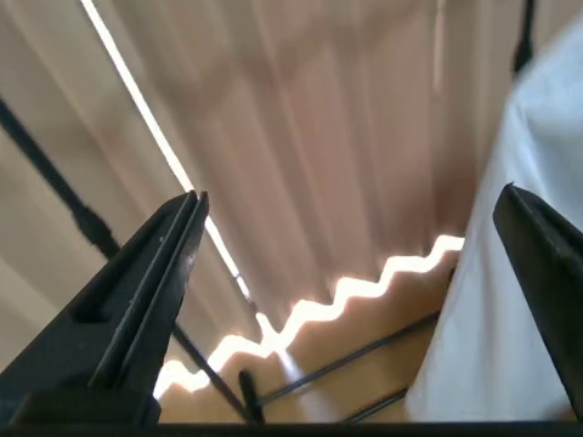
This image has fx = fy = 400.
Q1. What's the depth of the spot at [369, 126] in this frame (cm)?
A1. ~89 cm.

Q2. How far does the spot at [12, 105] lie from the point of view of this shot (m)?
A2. ~0.67 m.

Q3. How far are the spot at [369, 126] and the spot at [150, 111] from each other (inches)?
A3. ~18 in.

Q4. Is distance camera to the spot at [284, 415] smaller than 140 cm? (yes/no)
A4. Yes.

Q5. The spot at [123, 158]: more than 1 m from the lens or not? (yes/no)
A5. No.

